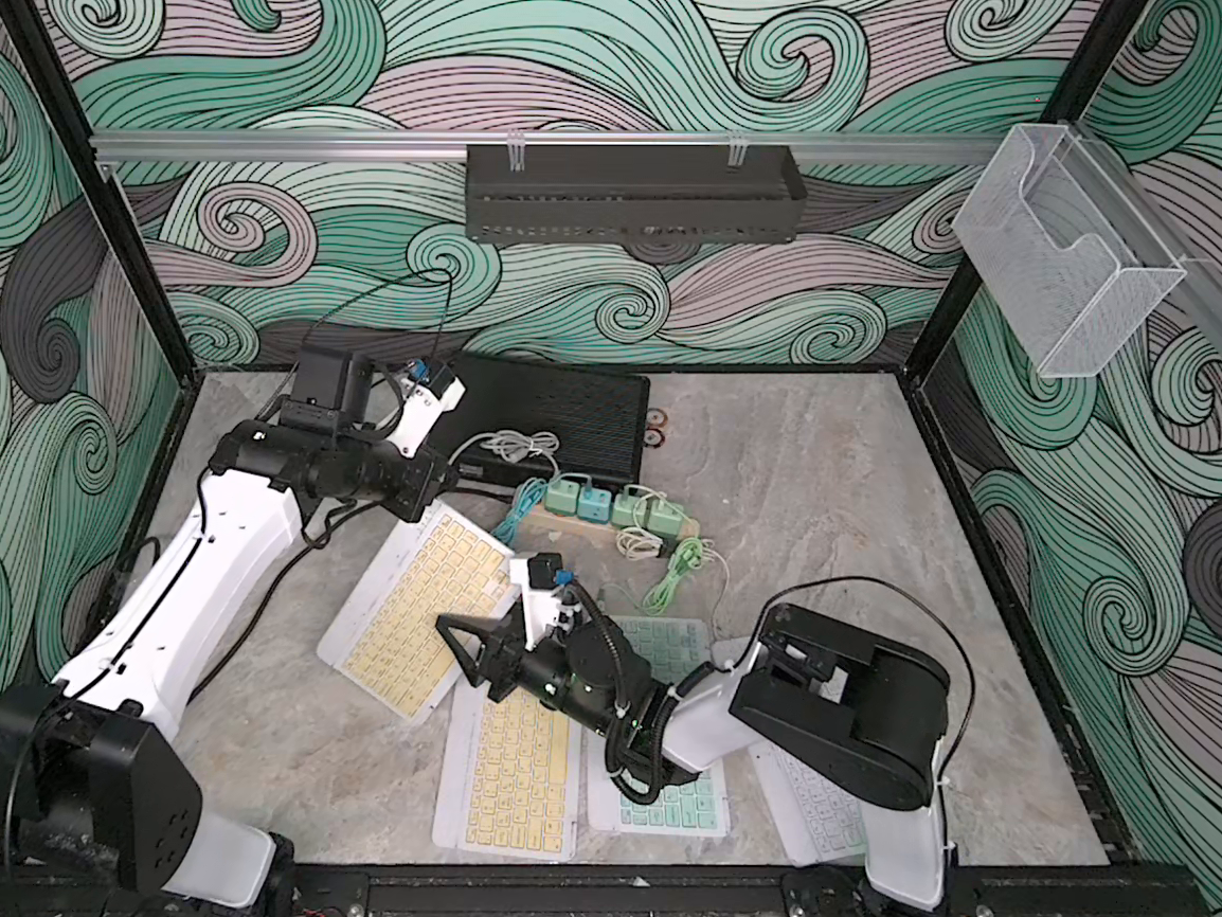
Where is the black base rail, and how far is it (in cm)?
(52, 902), 76.2 cm
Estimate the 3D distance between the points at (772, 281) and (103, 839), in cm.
106.2
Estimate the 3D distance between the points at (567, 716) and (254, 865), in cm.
30.1
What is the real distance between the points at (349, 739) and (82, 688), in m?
0.484
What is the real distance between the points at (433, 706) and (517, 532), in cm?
25.7
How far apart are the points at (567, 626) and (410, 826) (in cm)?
27.7
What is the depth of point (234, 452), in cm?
56.1
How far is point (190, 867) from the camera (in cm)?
53.0
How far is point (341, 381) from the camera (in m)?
0.629
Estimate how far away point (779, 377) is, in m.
1.247
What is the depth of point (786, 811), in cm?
81.0
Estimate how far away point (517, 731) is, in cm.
86.6
